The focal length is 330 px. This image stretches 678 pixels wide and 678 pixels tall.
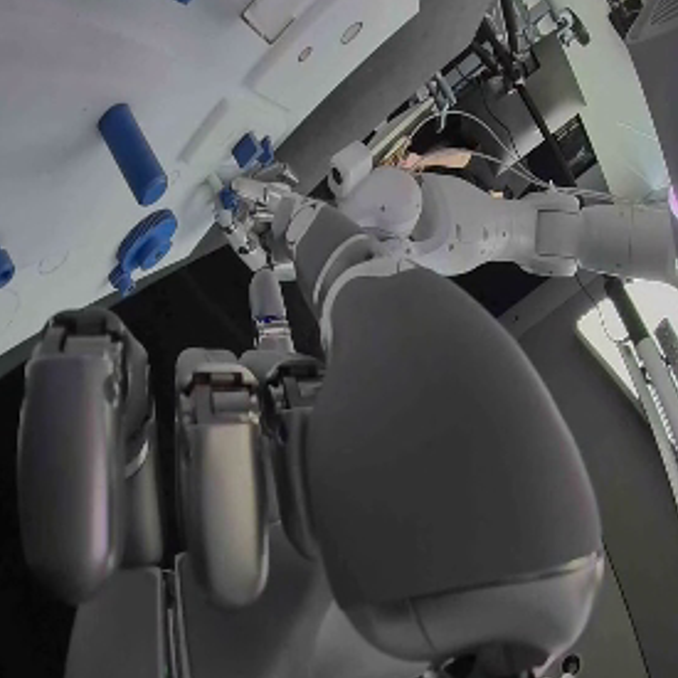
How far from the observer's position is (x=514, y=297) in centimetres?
264.3

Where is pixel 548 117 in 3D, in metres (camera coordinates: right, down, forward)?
(0.961, -0.804, 1.197)

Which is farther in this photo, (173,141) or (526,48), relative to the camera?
(526,48)

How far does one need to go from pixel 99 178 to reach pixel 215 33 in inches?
3.46

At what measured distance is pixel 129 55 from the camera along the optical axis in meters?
0.101

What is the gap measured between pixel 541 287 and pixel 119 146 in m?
3.025

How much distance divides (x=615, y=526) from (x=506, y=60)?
1804mm

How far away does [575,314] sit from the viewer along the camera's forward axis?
83.86 inches

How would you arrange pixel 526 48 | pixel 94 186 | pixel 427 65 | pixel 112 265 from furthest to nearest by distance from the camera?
pixel 526 48 → pixel 427 65 → pixel 112 265 → pixel 94 186

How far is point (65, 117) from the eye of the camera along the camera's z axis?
0.093 m

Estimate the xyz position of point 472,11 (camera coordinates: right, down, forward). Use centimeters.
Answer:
(21.0, -41.2, 39.5)

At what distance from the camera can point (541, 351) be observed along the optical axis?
2.259m

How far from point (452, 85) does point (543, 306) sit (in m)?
1.785

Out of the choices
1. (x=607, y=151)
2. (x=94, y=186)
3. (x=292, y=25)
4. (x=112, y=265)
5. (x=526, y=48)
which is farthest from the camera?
(x=607, y=151)

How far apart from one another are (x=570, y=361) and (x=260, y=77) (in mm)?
2478

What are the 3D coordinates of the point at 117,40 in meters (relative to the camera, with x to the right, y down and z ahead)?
(-0.087, -0.091, 0.090)

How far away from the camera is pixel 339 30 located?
207 mm

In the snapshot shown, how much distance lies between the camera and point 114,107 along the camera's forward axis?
111mm

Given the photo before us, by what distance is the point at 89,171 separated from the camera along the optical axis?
132 millimetres

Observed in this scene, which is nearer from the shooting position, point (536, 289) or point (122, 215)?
point (122, 215)

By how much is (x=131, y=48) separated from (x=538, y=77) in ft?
5.565

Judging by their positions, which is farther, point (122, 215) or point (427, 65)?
point (427, 65)

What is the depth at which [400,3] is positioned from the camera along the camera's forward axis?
23.6cm
